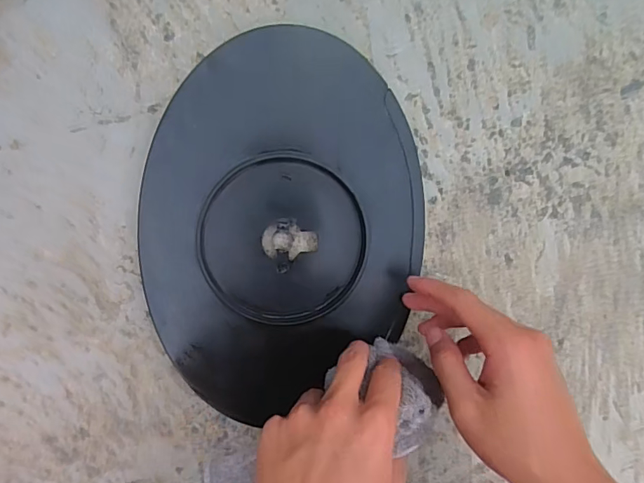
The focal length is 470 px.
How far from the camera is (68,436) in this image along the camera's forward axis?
0.37 m

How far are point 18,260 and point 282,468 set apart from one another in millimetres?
261

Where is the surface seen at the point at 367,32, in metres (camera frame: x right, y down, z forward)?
(0.033, -0.158, 0.371)

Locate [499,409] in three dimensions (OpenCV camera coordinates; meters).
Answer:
(0.106, 0.101, 0.286)

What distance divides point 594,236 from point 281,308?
27.2cm

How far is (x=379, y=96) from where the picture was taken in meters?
0.36

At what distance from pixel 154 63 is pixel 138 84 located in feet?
0.07

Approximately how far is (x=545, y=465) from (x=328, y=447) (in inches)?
4.90

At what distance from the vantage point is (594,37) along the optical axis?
0.40m

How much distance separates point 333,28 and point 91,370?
334 mm

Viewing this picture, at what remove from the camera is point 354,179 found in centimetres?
36.6

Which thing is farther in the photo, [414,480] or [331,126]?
[414,480]

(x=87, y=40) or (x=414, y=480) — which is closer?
(x=87, y=40)

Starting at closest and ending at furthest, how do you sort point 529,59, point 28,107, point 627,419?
point 28,107 → point 529,59 → point 627,419

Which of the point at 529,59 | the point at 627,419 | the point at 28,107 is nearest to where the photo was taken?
the point at 28,107

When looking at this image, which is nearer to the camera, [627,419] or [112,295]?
[112,295]

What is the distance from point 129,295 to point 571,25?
411mm

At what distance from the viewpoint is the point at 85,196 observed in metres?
0.35

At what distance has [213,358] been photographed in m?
0.36

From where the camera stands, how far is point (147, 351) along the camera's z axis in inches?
14.69

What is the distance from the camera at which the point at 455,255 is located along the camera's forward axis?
1.327 feet

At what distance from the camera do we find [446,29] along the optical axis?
0.38 meters

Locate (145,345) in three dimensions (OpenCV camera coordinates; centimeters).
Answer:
(-14.7, 8.6, 37.2)
